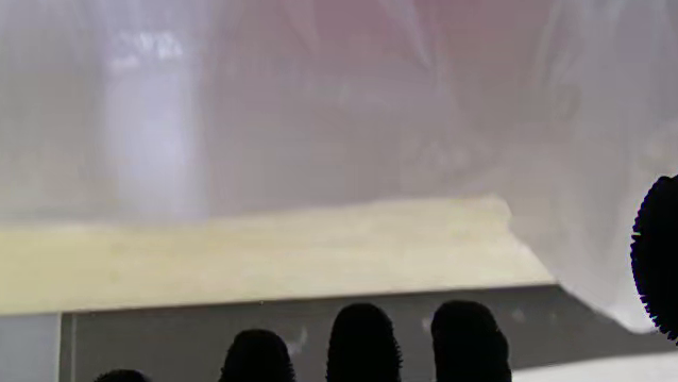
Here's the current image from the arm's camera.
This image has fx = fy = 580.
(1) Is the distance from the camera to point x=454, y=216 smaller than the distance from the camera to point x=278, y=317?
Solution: yes
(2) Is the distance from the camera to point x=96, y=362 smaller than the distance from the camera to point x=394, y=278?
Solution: yes
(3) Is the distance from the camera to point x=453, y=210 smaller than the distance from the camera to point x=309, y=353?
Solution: yes
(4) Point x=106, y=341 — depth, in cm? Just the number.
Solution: 33.4
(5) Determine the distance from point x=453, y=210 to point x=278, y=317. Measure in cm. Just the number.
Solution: 13.4
